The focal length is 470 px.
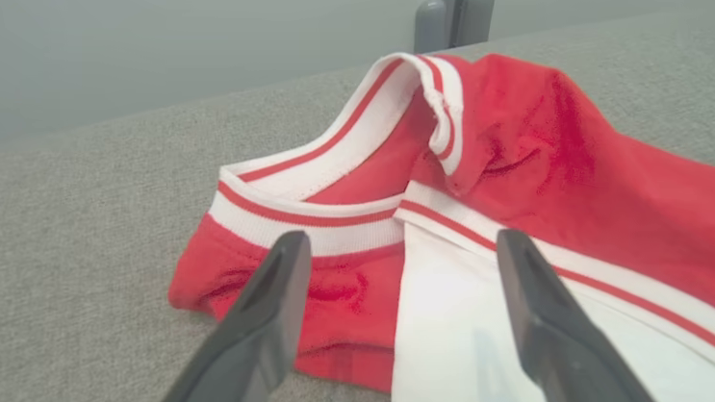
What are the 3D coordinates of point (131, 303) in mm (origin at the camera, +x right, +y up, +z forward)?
(-89, -41, 202)

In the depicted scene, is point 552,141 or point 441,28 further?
point 441,28

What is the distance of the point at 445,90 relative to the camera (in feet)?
0.516

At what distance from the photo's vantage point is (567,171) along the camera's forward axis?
0.167 metres

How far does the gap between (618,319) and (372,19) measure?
0.494m

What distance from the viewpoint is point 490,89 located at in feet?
0.541

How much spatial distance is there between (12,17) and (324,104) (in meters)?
0.362

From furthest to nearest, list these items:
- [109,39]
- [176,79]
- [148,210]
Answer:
[176,79] → [109,39] → [148,210]

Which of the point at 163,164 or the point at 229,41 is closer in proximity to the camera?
the point at 163,164

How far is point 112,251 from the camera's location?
22.0cm

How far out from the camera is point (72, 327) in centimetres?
19.7

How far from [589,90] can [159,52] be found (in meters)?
0.441

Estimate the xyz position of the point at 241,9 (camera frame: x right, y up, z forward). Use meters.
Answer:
(-0.123, 0.203, 0.514)

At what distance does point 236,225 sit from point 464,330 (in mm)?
82

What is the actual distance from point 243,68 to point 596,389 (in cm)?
56.1

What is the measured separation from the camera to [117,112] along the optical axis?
56.4 centimetres

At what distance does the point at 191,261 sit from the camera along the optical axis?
16.7cm

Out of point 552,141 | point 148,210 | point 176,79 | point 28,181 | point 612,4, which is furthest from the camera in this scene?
point 612,4

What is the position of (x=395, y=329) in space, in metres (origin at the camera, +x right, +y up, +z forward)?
(0.012, -0.042, 0.159)

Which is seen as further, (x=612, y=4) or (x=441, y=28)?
(x=612, y=4)

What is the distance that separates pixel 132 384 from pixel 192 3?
42.0cm

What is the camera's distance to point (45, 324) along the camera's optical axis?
0.199 meters

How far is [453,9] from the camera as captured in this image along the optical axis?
596 millimetres
